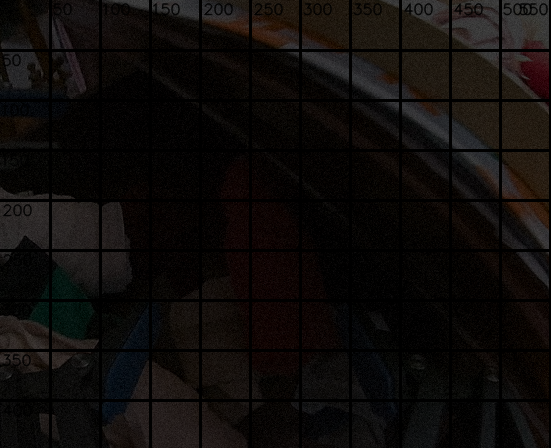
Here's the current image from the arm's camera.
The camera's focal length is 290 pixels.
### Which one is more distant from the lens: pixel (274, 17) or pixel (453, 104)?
Pixel (274, 17)

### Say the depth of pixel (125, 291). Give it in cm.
18.5 cm

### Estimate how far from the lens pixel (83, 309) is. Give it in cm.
13.3 cm

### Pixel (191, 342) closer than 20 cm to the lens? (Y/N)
Y

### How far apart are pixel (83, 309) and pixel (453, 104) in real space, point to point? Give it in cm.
20.0 cm

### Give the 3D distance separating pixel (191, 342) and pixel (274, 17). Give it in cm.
17.4 cm

